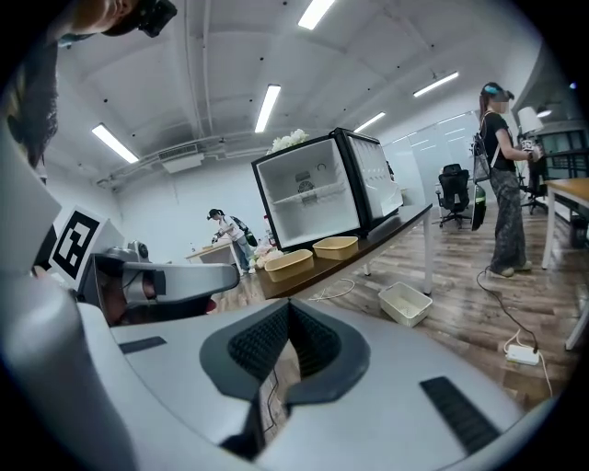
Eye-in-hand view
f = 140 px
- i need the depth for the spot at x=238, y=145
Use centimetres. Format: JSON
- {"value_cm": 328.4}
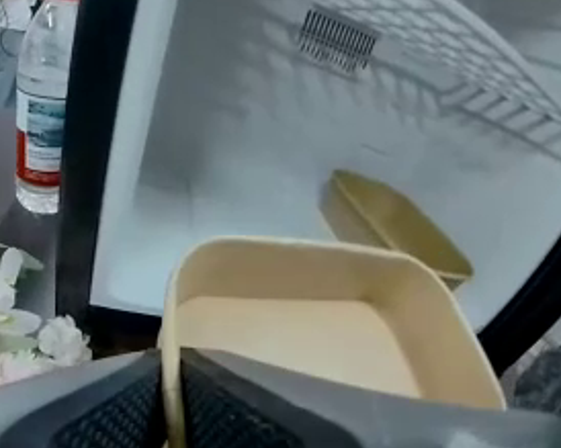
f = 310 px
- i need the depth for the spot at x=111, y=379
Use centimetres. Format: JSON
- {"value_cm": 7.8}
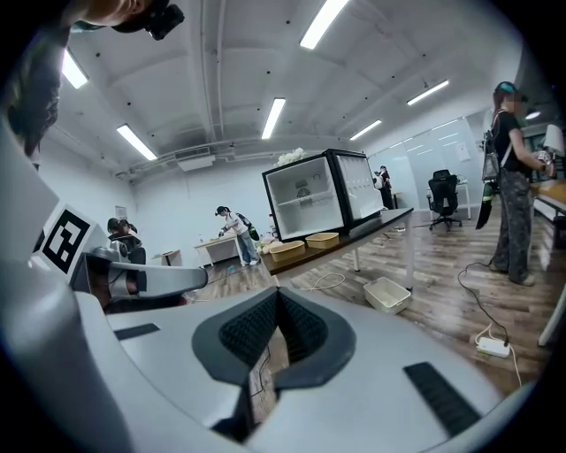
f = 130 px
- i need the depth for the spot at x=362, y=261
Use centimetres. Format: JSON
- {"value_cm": 178.2}
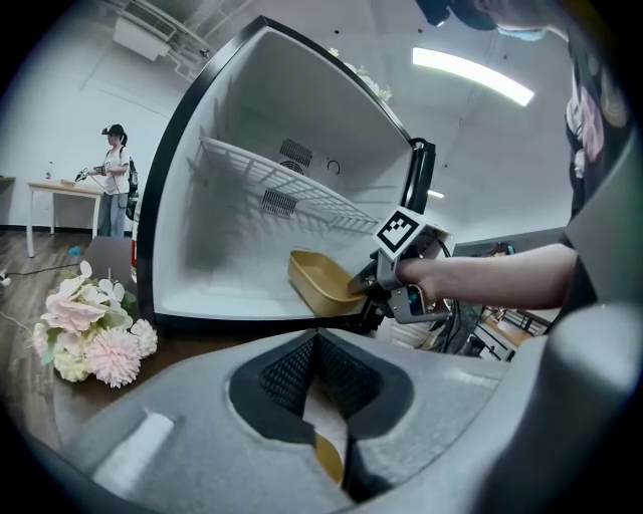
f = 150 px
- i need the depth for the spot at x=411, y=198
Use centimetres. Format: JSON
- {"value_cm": 29.7}
